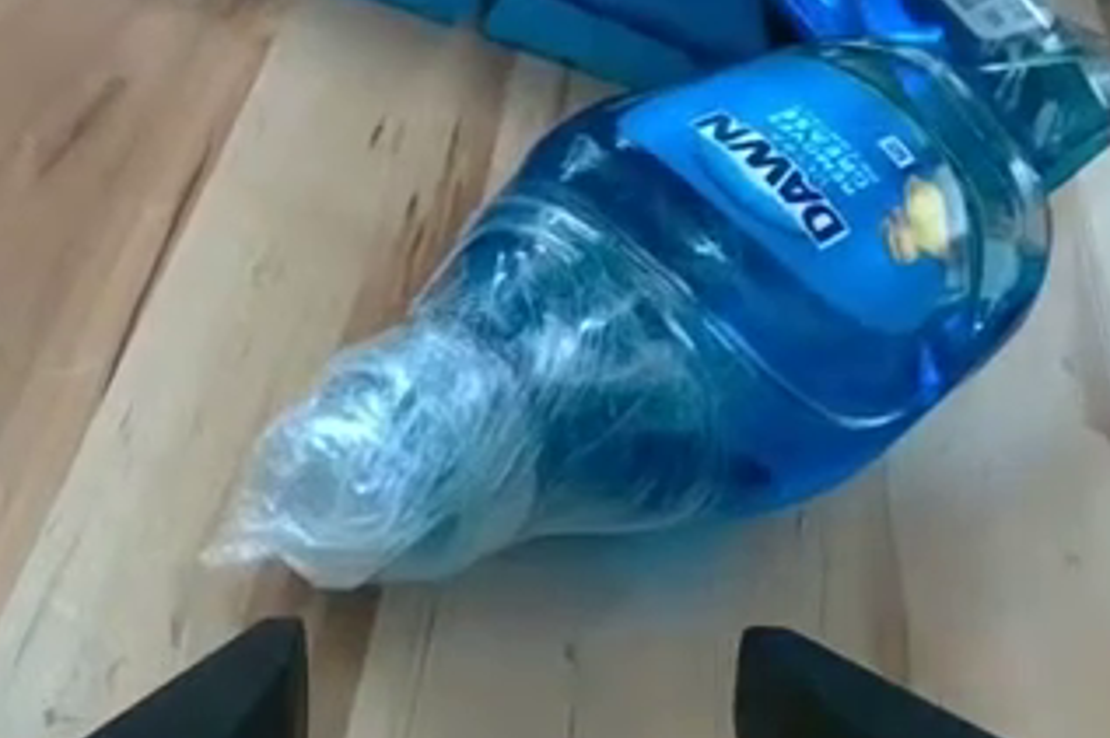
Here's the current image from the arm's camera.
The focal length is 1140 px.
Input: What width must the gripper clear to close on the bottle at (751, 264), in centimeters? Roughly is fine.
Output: 6
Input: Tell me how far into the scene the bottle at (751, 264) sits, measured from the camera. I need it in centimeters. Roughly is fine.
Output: 16
